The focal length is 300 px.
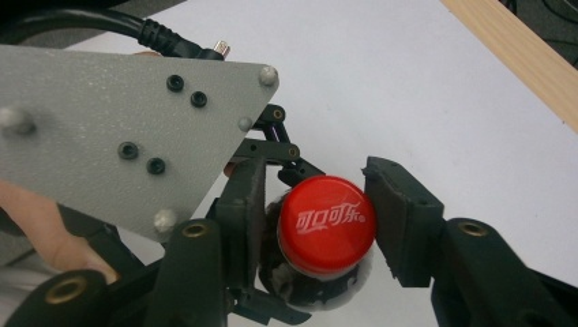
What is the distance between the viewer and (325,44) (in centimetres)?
37.8

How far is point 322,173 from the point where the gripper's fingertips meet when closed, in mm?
63

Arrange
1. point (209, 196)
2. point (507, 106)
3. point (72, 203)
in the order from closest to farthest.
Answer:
point (72, 203), point (209, 196), point (507, 106)

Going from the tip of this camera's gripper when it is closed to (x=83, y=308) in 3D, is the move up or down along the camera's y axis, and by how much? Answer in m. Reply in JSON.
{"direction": "down", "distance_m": 0.018}

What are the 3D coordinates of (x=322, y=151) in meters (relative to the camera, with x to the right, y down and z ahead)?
(0.037, -0.012, 0.328)

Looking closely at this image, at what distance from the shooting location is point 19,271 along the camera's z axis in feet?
0.914

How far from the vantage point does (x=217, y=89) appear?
8.9 cm

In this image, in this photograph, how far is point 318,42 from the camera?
0.379 metres

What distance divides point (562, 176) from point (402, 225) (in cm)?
35.5

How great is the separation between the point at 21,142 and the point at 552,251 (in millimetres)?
399

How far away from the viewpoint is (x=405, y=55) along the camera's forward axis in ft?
1.220

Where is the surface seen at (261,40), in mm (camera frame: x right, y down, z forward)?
(-35, -158, 381)

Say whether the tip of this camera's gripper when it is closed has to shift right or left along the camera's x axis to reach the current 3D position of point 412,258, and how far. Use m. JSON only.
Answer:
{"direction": "right", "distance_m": 0.023}

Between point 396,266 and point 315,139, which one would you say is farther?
point 315,139

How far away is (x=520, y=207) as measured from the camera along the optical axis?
0.996 feet

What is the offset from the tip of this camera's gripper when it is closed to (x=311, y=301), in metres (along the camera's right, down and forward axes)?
(0.002, 0.057, 0.024)

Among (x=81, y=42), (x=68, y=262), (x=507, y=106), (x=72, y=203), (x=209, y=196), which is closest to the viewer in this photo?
(x=72, y=203)

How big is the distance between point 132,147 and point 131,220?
0.76 inches

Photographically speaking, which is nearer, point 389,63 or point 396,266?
point 396,266

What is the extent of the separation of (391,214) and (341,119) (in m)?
0.270

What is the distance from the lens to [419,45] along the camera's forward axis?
37.7 cm

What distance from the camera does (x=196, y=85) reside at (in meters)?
0.086

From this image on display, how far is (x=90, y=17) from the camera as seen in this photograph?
0.121m

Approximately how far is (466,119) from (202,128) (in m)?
0.345

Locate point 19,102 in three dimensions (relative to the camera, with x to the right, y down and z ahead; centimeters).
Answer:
(-5.9, -1.3, 6.4)

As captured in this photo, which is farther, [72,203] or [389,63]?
[389,63]

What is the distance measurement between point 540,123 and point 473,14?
0.187 meters
